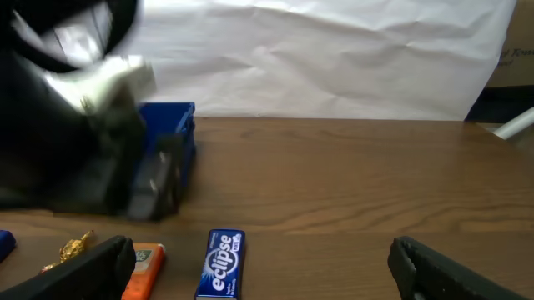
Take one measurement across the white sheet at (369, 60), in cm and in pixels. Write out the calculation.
Physical size ≈ 73.2 cm
Edge pixels: (150, 60), (498, 60)
Size in pixels = 498 - 150 = 348 px
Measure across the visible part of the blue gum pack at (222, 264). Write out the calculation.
Physical size ≈ 3.7 cm
Edge pixels: (204, 263), (242, 267)
Size in pixels = sqrt((242 - 204)^2 + (267 - 263)^2) = 38 px
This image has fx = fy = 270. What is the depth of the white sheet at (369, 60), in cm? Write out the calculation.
Depth = focal length * physical size / size in pixels = 270 * 73.2 / 348 = 56.8 cm
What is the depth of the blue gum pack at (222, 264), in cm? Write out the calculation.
Depth = focal length * physical size / size in pixels = 270 * 3.7 / 38 = 26.3 cm
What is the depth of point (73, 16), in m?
0.13
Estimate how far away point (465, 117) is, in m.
0.66
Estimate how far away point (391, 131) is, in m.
0.59
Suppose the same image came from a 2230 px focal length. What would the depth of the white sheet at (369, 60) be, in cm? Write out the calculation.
Depth = focal length * physical size / size in pixels = 2230 * 73.2 / 348 = 469.1 cm
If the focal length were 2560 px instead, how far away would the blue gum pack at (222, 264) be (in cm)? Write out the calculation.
Depth = focal length * physical size / size in pixels = 2560 * 3.7 / 38 = 249.3 cm
